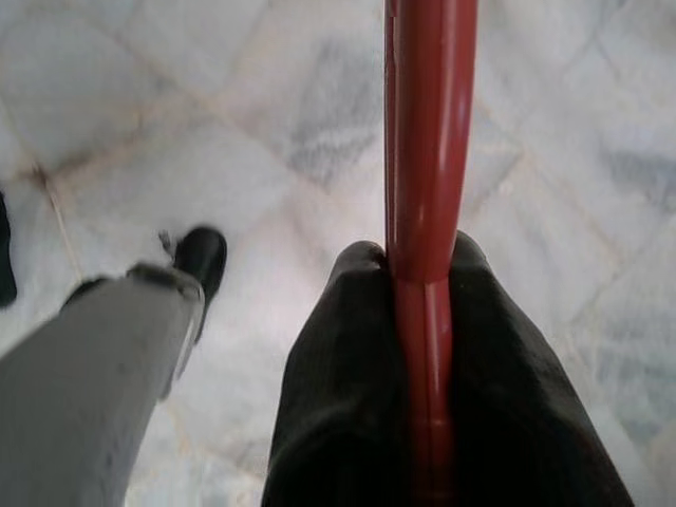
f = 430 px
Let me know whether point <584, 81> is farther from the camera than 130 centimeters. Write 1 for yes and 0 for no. 0
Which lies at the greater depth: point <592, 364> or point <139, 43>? As for point <592, 364> and point <139, 43>, the farther away is point <592, 364>.
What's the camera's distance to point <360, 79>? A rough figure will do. Point <360, 79> has a depth from the camera of 62 centimeters.
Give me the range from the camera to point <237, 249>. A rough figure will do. The image puts point <237, 249> at a depth of 64 centimeters.
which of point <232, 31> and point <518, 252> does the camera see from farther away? Between point <232, 31> and point <518, 252>, the greater distance from the camera belongs to point <518, 252>.
